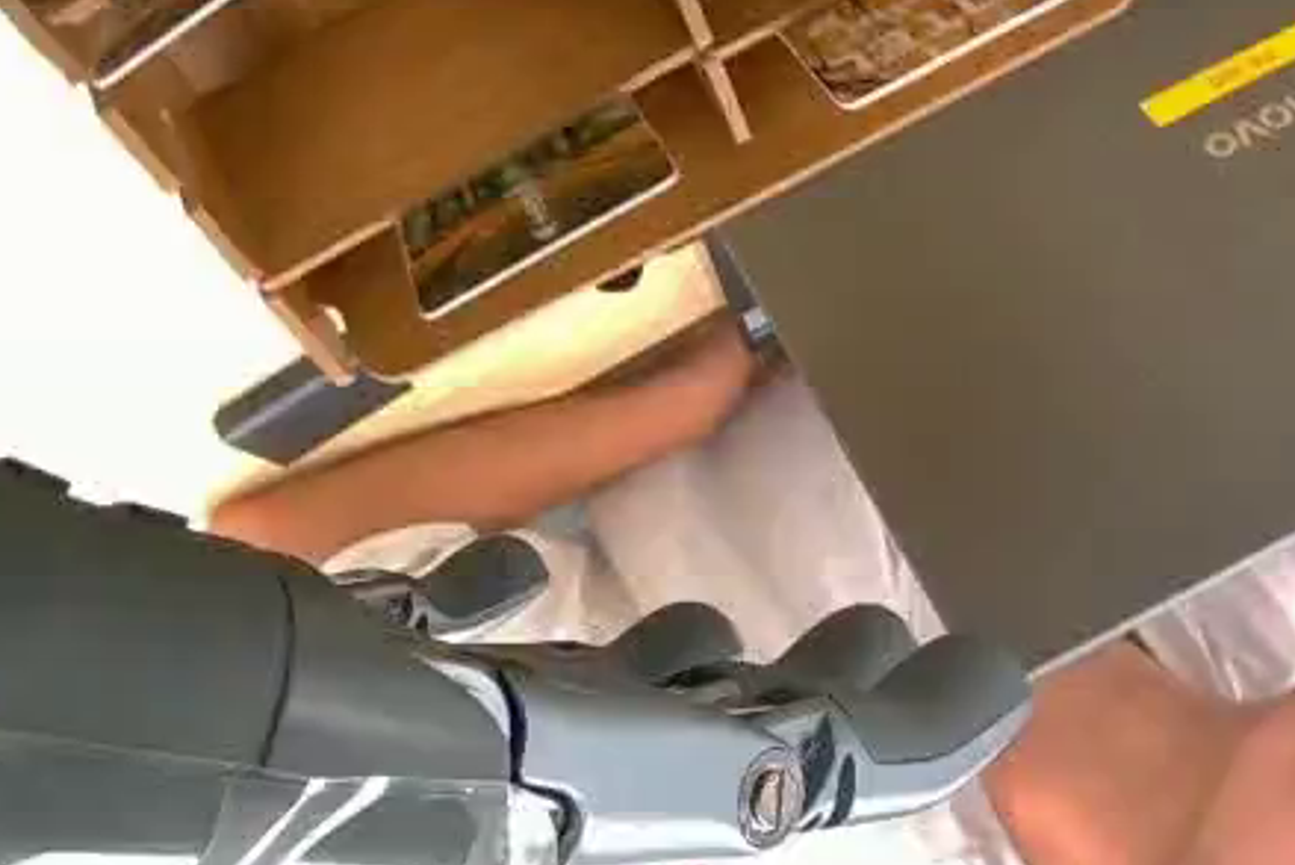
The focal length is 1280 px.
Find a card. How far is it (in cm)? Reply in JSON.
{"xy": [591, 172], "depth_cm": 23.9}
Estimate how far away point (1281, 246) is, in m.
0.37
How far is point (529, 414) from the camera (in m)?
0.64
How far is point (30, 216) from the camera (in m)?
0.39
